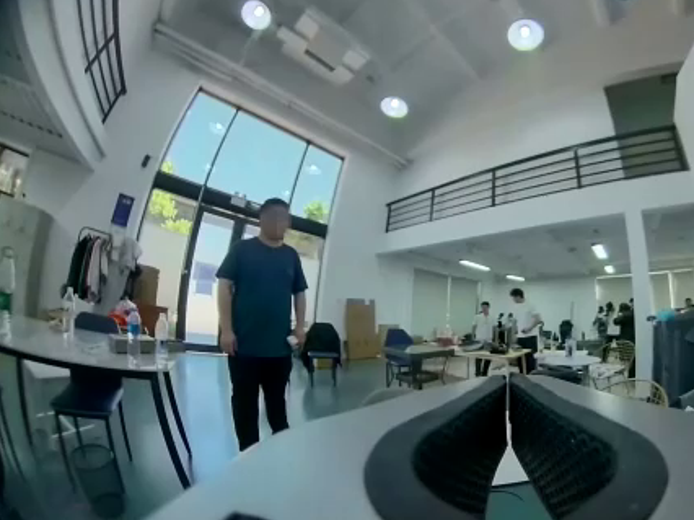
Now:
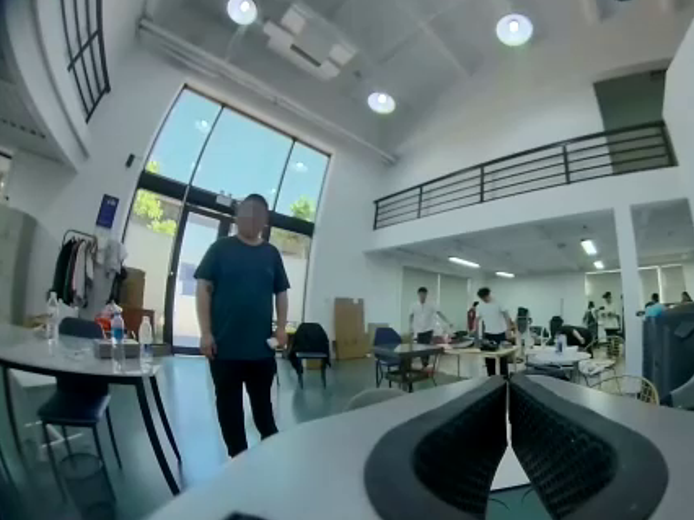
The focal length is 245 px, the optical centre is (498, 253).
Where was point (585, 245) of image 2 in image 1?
[596, 249]
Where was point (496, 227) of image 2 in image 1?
[507, 230]
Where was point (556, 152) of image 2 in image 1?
[567, 156]
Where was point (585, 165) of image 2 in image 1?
[596, 169]
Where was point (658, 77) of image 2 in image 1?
[669, 81]
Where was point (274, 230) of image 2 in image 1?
[288, 231]
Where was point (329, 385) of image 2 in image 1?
[339, 384]
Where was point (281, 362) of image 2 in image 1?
[294, 361]
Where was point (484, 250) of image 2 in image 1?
[495, 253]
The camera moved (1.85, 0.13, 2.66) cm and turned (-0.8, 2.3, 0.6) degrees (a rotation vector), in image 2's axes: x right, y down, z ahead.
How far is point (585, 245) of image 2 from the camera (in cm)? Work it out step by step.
In image 1: (596, 249)
Lens distortion: small
With the camera's turn undone = (596, 249) rotated by (0.8, -2.3, -0.6) degrees = (585, 245)
Parallax in x = 585 − 585 = 0 px, too small to triangulate
Depth ≈ 512.6 cm
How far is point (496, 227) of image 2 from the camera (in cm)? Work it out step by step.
In image 1: (507, 230)
Lens distortion: small
With the camera's turn undone = (507, 230) rotated by (0.8, -2.3, -0.6) degrees = (497, 227)
Parallax in x = 497 − 496 = 1 px, too small to triangulate
Depth ≈ 408.9 cm
